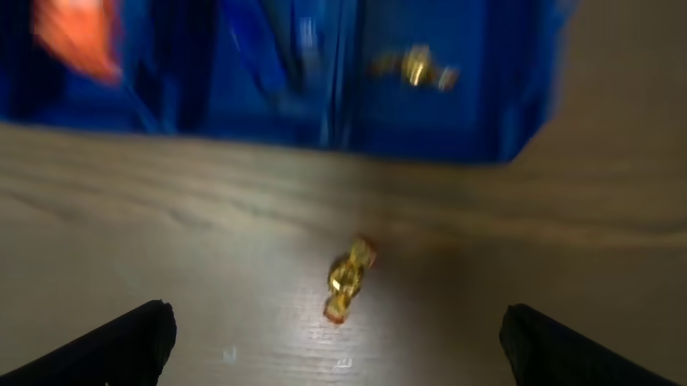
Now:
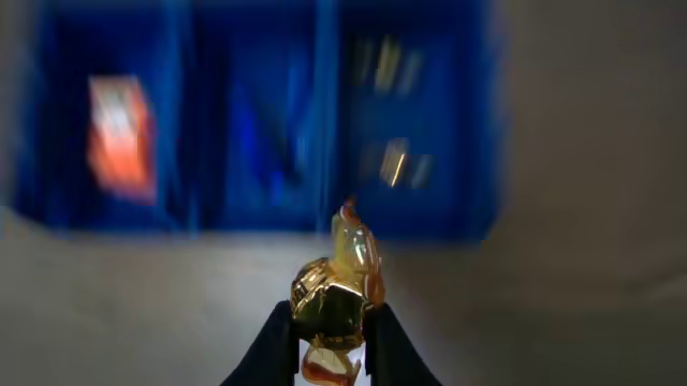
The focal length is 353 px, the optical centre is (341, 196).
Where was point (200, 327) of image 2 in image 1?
[174, 247]
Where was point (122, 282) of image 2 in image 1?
[84, 191]
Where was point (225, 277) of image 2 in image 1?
[206, 192]
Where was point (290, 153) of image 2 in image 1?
[290, 50]
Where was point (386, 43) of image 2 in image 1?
out of view
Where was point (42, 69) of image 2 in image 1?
out of view
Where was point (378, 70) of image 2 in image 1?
out of view
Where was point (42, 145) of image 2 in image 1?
out of view
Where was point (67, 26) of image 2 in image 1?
out of view
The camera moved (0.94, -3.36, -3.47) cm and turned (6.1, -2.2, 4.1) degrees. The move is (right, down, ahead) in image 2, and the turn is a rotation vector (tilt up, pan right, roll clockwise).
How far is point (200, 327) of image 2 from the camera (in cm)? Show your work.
Match in image 1: (174, 247)
Lens distortion: small
With the camera's turn undone = (174, 247) rotated by (-6.1, 2.2, -4.1) degrees = (192, 296)
Parallax in y = 296 - 327 = -31 px
Pixels from centre = 296 - 196 = 100 px
Depth = (focal length * move down - pixels from centre * move ahead) / parallax = (353 * (-3.36) - 100 * (-3.47)) / (-31) = (-1186.08 - (-347)) / (-31) = -839.08 / (-31) = 27.1 cm
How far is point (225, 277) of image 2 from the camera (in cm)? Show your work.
Match in image 1: (206, 192)
Lens distortion: small
With the camera's turn undone = (206, 192) rotated by (-6.1, 2.2, -4.1) degrees = (222, 239)
Parallax in y = 239 - 277 = -38 px
Pixels from centre = 239 - 196 = 43 px
Depth = (focal length * move down - pixels from centre * move ahead) / parallax = (353 * (-3.36) - 43 * (-3.47)) / (-38) = (-1186.08 - (-149.21)) / (-38) = -1036.87 / (-38) = 27.3 cm
